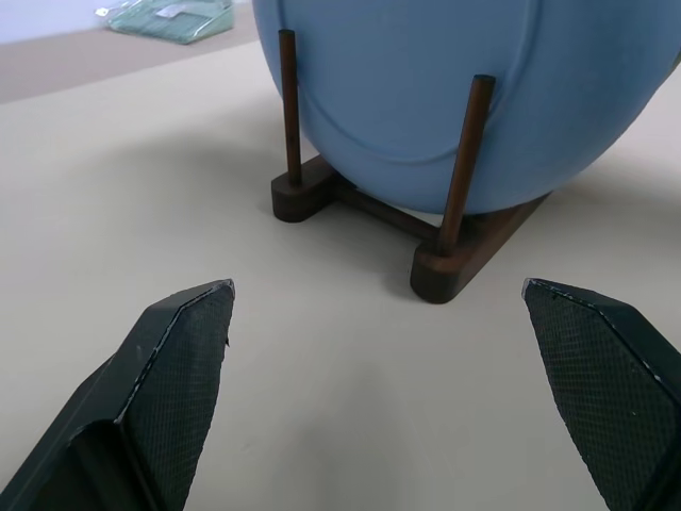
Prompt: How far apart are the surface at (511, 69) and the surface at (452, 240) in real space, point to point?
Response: approximately 7.0 centimetres

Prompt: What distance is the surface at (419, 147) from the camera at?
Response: approximately 17.2 centimetres

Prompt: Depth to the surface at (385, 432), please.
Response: approximately 14.0 centimetres

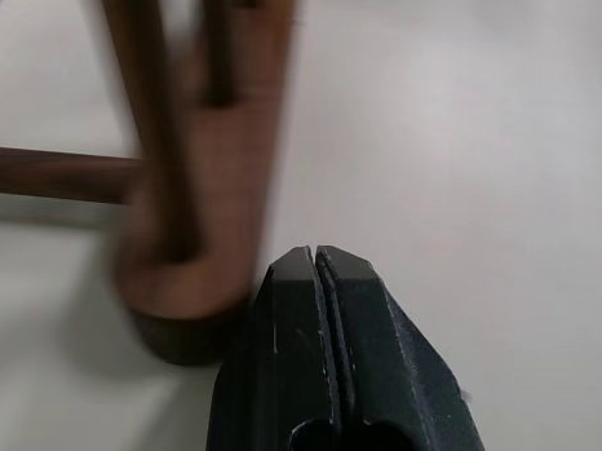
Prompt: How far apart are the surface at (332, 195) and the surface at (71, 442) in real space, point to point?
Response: approximately 6.9 centimetres

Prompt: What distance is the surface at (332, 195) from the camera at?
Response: approximately 11.4 centimetres

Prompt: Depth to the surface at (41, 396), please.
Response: approximately 8.4 centimetres

